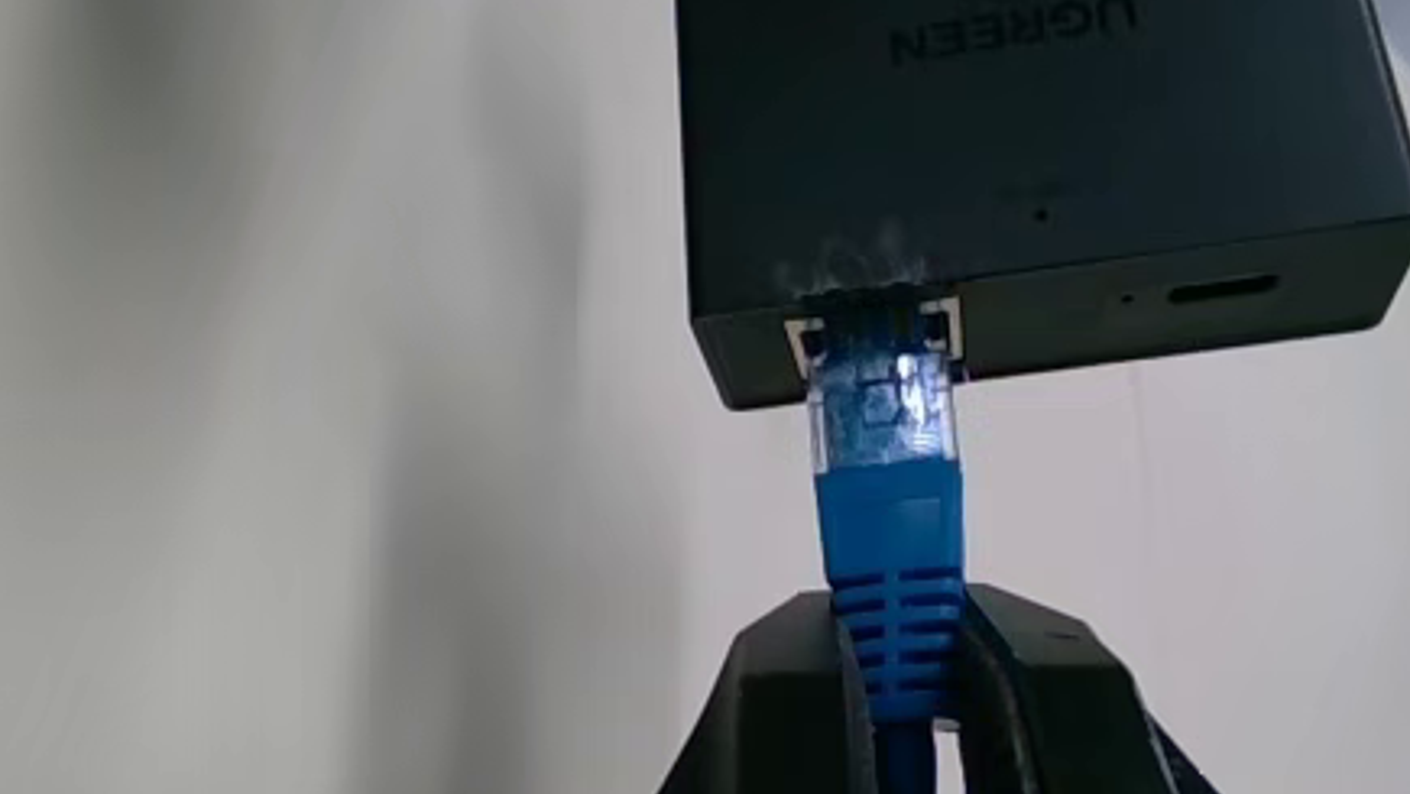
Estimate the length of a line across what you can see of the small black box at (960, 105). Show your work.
Physical size ≈ 5.4 cm
Edge pixels: (686, 147), (1379, 43)
Apparent size = √((1379 − 686)² + (147 − 43)²) = 701 px
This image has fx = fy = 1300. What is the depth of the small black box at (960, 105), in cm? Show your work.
Depth = focal length × physical size / apparent size = 1300 × 5.4 / 701 = 10.0 cm
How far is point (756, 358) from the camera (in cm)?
10.4
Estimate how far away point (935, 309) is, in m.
0.101
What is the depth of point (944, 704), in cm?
9.5
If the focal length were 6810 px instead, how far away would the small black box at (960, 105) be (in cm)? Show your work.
Depth = focal length × physical size / apparent size = 6810 × 5.4 / 701 = 52.5 cm
